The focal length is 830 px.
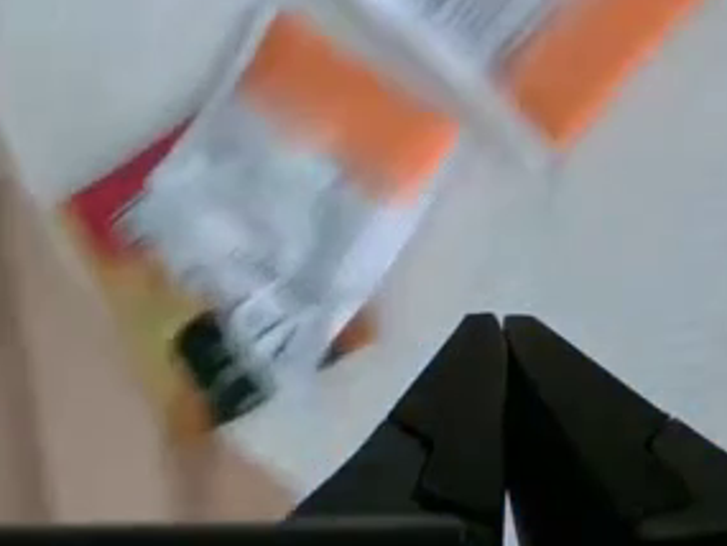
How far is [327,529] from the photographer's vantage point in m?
0.04

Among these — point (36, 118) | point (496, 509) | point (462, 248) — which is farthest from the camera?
point (36, 118)

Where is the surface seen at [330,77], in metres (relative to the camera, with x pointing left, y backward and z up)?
(0.008, -0.209, 0.050)

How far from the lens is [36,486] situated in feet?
0.85

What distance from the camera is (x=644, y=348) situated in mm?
196

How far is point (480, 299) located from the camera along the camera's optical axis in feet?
0.68

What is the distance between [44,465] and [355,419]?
9.9 centimetres

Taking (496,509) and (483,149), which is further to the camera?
(483,149)

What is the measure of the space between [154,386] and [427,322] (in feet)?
0.27

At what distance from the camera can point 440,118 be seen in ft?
0.66

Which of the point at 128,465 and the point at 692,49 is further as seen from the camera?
the point at 128,465

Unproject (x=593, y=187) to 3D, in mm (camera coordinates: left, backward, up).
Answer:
(-55, -194, 21)

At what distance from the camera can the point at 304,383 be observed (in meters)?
0.23

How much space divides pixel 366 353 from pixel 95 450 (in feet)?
0.29

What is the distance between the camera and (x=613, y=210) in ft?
0.64

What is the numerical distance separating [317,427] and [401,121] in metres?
0.09

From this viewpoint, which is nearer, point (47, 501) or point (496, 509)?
point (496, 509)

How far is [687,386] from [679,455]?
5.46 inches

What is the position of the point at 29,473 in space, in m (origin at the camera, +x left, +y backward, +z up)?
(0.098, -0.259, -0.059)

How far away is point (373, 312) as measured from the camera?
0.22 meters

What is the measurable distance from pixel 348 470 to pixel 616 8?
0.15m

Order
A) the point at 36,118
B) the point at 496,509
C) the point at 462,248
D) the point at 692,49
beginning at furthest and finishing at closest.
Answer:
1. the point at 36,118
2. the point at 462,248
3. the point at 692,49
4. the point at 496,509

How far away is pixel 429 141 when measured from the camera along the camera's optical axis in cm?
20.4
